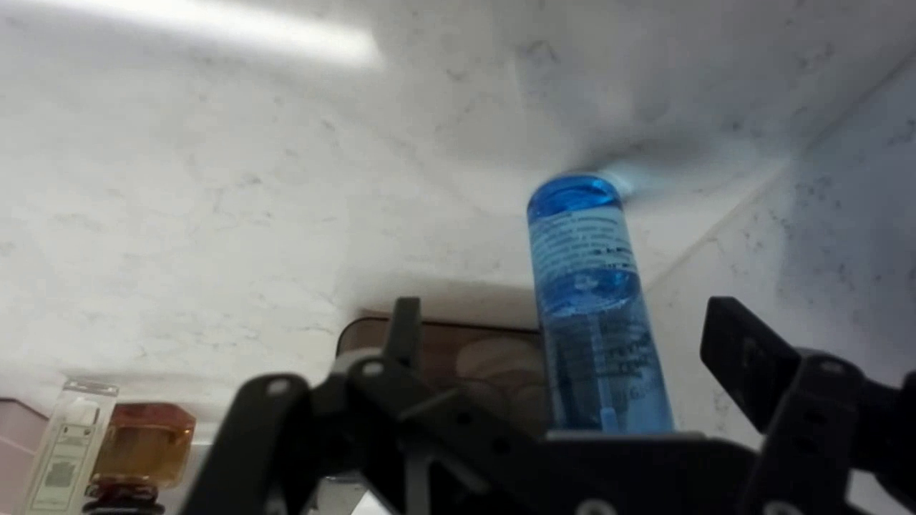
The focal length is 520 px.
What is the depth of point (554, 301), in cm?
15.8
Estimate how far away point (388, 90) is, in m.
0.135
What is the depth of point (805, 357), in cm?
12.2
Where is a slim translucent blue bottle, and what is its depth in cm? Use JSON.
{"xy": [609, 395], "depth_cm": 14.0}
